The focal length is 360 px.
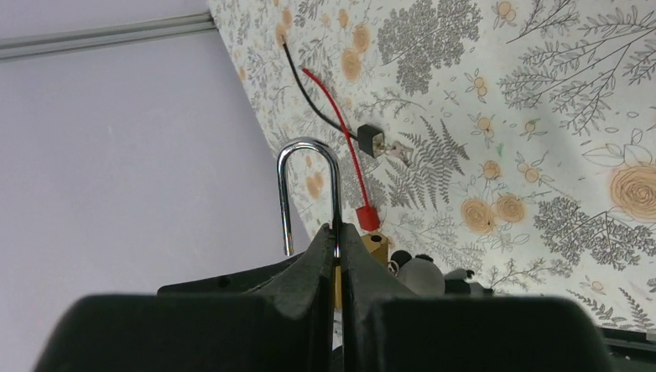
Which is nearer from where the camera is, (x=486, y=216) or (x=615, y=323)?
(x=615, y=323)

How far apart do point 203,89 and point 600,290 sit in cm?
82.7

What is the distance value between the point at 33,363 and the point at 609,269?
0.844 meters

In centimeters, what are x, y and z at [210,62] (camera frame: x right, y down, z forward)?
(-27.9, -29.5, 87.5)

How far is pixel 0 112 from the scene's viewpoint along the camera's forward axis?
0.690 m

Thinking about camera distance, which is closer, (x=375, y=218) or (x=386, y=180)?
(x=386, y=180)

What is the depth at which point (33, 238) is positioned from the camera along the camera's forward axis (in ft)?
2.202

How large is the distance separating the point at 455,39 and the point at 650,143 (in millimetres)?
168

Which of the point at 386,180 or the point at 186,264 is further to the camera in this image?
the point at 186,264

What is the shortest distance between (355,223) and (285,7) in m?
0.345

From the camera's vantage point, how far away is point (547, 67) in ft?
0.849

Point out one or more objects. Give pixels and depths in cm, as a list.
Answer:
- red block (367, 217): 52.0 cm
- black block (369, 138): 44.1 cm

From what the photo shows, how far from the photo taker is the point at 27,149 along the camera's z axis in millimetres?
696

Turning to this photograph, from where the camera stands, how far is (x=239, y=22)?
694 mm

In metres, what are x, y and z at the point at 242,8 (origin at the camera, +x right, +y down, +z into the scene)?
(-0.156, -0.323, 0.664)

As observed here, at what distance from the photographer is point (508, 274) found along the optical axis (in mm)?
357

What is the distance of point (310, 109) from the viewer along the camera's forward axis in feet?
1.906

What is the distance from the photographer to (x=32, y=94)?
71.6cm
